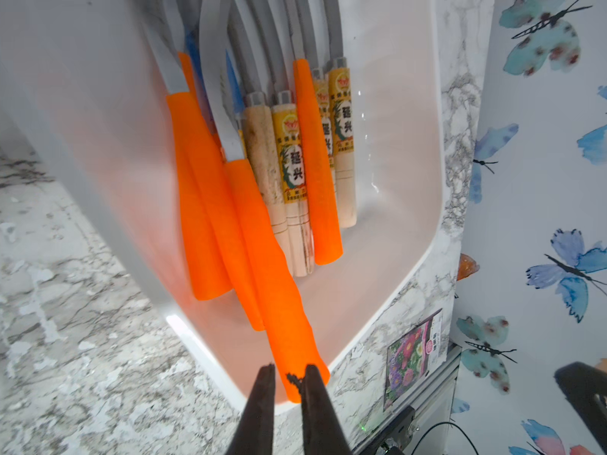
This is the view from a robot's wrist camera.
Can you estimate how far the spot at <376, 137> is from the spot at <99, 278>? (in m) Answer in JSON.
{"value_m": 0.241}
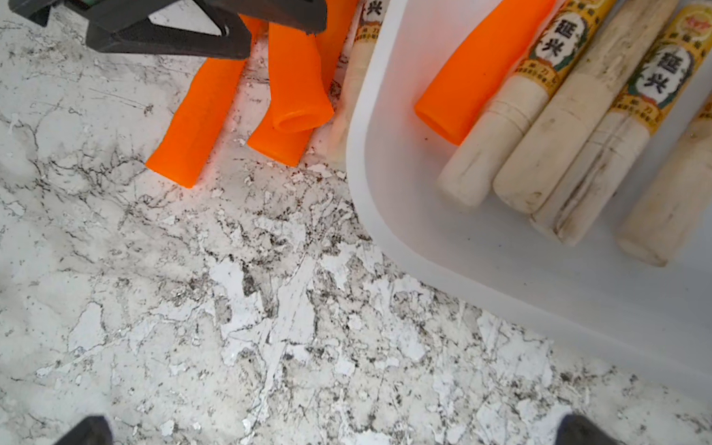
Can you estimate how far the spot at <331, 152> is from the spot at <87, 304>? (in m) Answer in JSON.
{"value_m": 0.176}
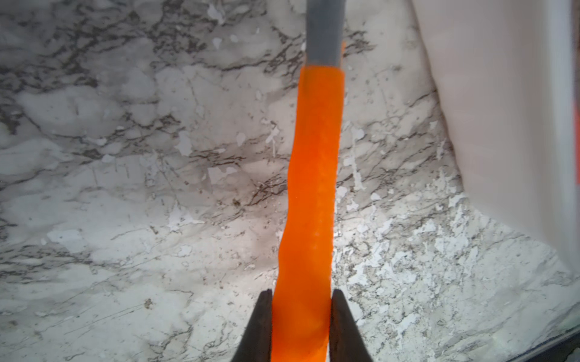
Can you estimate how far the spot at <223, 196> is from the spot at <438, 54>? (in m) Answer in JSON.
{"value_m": 0.156}
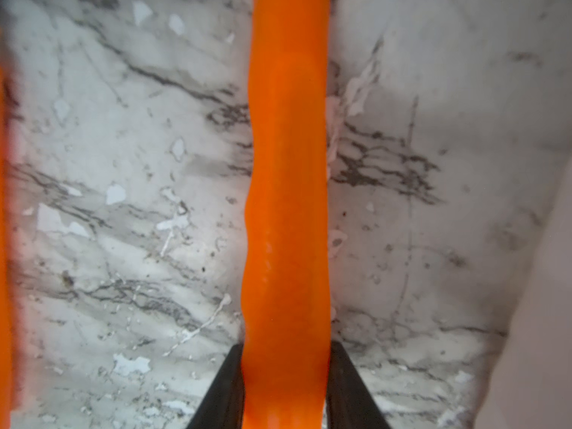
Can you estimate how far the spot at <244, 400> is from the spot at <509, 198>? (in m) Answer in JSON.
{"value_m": 0.099}
